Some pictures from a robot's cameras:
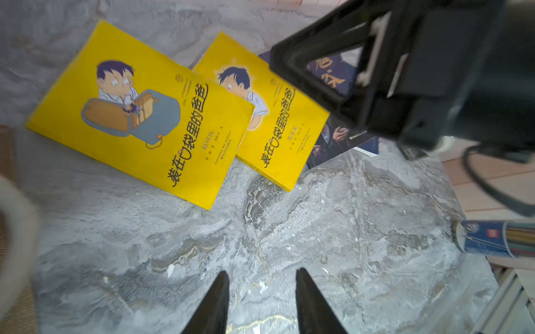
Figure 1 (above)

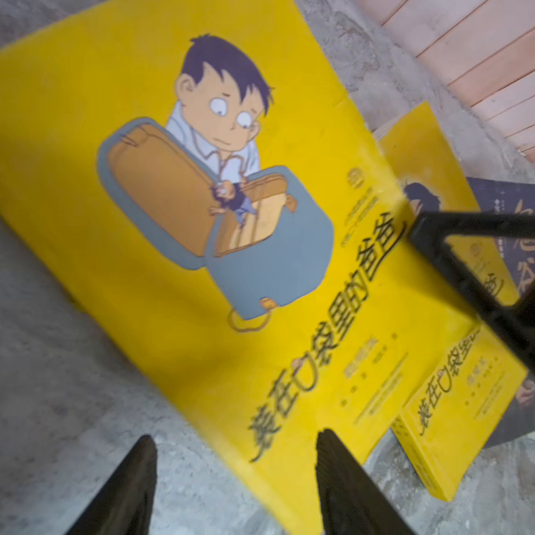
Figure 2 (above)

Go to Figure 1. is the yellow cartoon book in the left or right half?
left
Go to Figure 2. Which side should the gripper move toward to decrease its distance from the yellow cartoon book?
left
